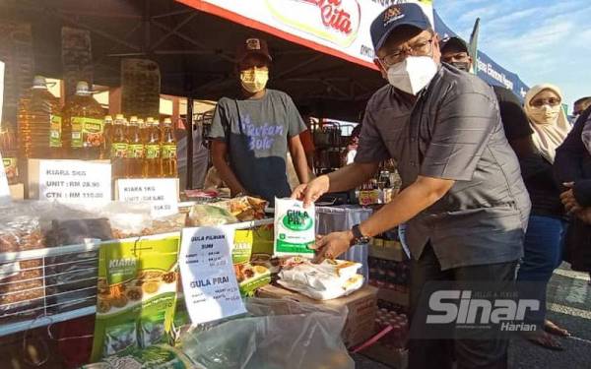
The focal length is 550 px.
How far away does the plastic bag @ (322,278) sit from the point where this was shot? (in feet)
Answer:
5.5
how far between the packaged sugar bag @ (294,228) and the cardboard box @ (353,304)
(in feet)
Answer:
1.0
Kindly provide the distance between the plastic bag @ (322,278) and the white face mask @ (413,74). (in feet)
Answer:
2.2
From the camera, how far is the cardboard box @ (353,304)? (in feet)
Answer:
5.6
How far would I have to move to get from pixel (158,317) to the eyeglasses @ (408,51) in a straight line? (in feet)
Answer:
3.3
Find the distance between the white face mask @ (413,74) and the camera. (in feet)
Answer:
5.0
